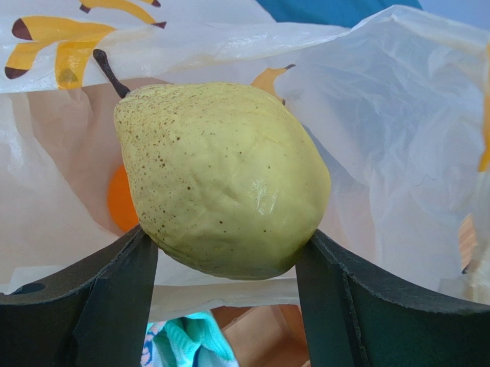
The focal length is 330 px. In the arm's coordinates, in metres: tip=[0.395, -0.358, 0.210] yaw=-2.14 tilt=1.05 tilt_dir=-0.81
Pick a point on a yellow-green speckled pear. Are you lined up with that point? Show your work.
Yellow-green speckled pear: pixel (227, 176)
Spot straight below the gripper: (227, 228)
Gap right in the image ≈ -0.022 m
Gap up in the image ≈ 0.016 m
Image right, in the arm's axes = (cos(yaw), sin(yaw)) = (cos(-2.14), sin(-2.14)) = (-0.539, -0.842)
Image up, in the arm's axes = (-sin(yaw), cos(yaw)) = (0.842, -0.539)
Move = gap right · image right + gap up · image up = -0.022 · (-0.539, -0.842) + 0.016 · (0.842, -0.539) = (0.025, 0.010) m
Target = tip + move = (0.395, -0.358) + (0.025, 0.010) = (0.420, -0.348) m
Length of the move = √(0.025² + 0.010²) = 0.027 m
Lined up (within 0.02 m)? 0.027 ≥ 0.02, so no
